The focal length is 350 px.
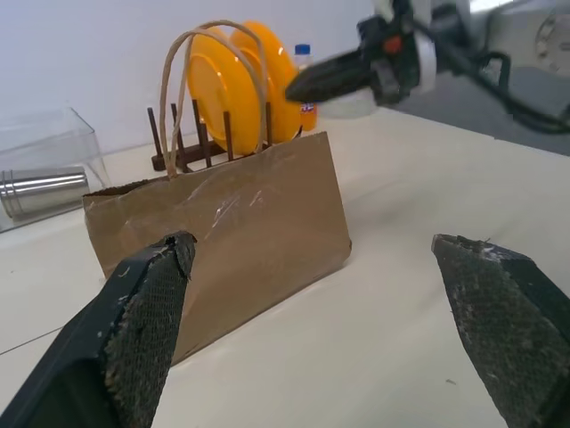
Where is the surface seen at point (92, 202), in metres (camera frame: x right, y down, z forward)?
(-0.121, -0.008, 0.220)

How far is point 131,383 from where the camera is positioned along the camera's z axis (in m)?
0.063

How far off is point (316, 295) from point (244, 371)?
0.305ft

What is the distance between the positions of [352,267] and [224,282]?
13.5 centimetres

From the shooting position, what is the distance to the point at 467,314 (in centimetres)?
8.5

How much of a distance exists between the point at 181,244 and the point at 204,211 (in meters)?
0.167

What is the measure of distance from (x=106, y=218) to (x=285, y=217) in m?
0.135

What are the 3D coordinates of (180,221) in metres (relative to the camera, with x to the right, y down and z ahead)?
(-0.073, 0.004, 0.248)

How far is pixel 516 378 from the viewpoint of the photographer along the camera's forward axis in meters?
0.068

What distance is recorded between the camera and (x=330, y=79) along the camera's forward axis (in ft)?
0.847

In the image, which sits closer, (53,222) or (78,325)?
(78,325)

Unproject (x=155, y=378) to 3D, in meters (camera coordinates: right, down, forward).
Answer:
(-0.027, 0.034, 0.074)

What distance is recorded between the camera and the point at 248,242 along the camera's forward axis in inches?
11.00

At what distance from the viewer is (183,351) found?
0.261 m

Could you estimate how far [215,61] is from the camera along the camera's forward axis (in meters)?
0.475

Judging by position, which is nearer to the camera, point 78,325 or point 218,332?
point 78,325

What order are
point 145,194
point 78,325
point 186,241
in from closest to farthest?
point 78,325, point 186,241, point 145,194

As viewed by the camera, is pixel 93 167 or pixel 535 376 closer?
pixel 535 376

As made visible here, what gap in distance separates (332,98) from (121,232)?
0.179 m

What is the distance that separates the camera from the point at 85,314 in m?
0.063

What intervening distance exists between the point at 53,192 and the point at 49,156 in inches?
6.09

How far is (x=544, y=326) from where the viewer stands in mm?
60

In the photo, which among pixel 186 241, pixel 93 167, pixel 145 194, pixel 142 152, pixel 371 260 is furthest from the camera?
pixel 142 152
